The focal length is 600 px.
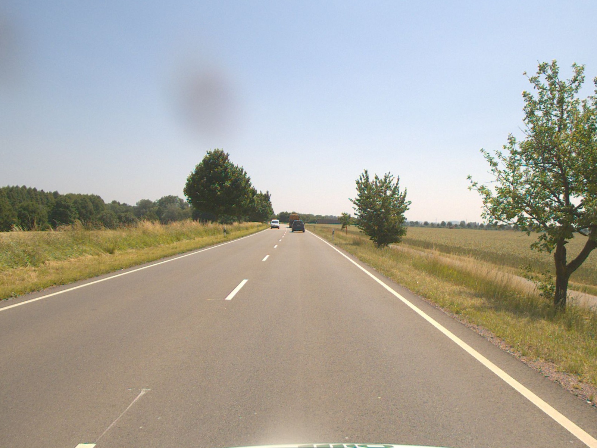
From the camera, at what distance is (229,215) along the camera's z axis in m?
64.7

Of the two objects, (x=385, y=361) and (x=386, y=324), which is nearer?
(x=385, y=361)

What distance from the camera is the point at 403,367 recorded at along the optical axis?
21.4 feet

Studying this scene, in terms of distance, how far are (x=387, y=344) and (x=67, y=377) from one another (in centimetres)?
384

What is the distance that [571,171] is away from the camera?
12750 millimetres

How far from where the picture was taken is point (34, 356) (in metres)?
6.96

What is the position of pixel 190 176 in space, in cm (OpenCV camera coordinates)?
(-1188, -496, 6626)

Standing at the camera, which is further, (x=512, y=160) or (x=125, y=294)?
(x=512, y=160)

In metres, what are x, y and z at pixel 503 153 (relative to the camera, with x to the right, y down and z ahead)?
(5.14, -1.69, 14.98)

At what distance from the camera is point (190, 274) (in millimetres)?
17680

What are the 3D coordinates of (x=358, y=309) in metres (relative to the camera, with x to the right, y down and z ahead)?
(1.07, 1.46, 10.77)

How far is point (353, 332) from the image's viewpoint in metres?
8.59

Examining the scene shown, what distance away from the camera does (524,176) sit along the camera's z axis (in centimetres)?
1535

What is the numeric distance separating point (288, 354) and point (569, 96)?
28.9 ft

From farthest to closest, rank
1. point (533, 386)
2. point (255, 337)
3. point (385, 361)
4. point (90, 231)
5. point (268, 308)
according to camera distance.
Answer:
point (90, 231) → point (268, 308) → point (255, 337) → point (385, 361) → point (533, 386)

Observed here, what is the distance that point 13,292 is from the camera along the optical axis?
1231 cm

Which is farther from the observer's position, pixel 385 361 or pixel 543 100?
pixel 543 100

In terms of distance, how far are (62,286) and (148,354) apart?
7.96 m

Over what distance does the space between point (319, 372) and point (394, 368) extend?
81cm

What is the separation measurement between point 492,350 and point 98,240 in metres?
19.9

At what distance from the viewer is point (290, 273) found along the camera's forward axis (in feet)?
59.2

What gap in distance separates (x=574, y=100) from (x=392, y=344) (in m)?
8.07

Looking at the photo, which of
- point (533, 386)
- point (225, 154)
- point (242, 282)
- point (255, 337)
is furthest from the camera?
point (225, 154)
